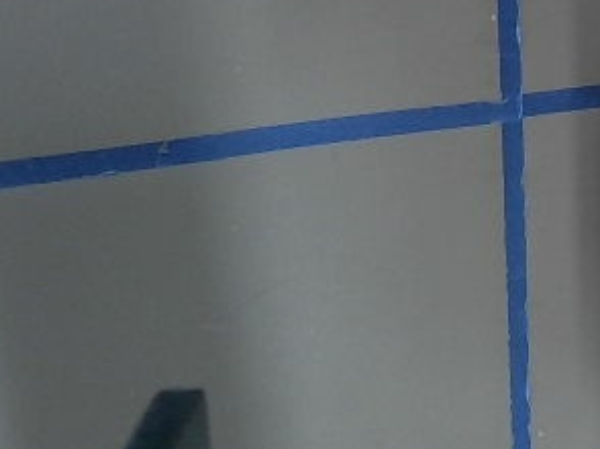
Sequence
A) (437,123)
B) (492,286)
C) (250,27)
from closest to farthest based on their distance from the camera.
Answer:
1. (250,27)
2. (437,123)
3. (492,286)

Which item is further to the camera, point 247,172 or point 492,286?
point 492,286

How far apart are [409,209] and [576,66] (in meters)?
0.088

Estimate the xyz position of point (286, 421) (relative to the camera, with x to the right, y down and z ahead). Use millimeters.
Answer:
(-5, 79, 393)

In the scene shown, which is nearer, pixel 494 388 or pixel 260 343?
pixel 260 343

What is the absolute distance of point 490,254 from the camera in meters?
0.388

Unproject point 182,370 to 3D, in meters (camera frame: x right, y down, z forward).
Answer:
(-0.044, 0.056, 0.378)

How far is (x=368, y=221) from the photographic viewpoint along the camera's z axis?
37.4cm

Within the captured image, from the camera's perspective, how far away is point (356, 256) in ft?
1.238

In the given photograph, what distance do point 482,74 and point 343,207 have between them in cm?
7.5

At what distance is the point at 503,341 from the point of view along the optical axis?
1.318 ft

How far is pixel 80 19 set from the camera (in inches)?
13.08

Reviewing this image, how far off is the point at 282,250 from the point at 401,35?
93 mm

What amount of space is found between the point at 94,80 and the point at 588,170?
0.197 metres

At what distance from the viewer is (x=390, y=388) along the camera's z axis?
398 millimetres

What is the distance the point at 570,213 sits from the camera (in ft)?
1.277

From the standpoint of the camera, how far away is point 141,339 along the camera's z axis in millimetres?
371

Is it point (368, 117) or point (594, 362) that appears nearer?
point (368, 117)

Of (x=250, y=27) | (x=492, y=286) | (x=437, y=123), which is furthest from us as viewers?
(x=492, y=286)

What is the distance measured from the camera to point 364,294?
383 mm

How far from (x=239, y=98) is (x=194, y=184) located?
0.117 feet

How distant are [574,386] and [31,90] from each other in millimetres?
255

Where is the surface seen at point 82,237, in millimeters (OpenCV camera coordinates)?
(-77, 4, 355)
